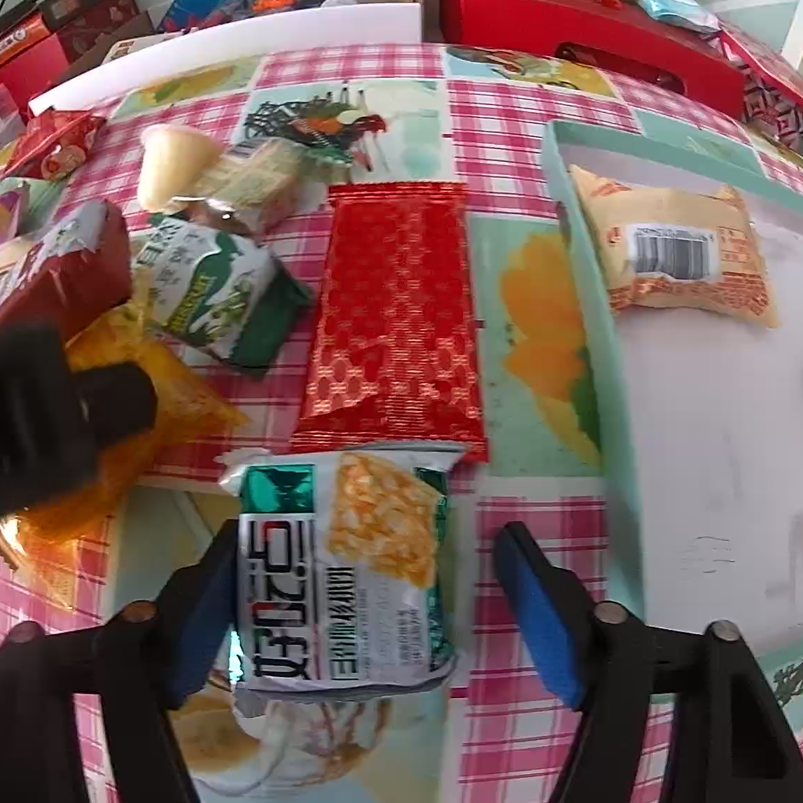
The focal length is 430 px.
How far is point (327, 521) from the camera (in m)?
0.100
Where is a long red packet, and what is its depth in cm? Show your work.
Location: (398, 309)
Endpoints: (315, 314), (475, 322)
Size in pixels = √((475 − 315)² + (322 − 314)²) = 160 px
Physical size ≈ 5.6 cm
Depth = focal length × physical size / size in pixels = 430 × 5.6 / 160 = 15.1 cm
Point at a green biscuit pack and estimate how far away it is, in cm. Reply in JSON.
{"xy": [216, 288], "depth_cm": 13.5}
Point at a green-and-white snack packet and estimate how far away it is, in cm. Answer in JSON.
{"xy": [341, 569], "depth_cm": 9.5}
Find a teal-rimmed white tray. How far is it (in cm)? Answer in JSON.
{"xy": [724, 432], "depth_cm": 12.7}
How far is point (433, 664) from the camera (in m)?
0.087
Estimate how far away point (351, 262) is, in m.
0.155
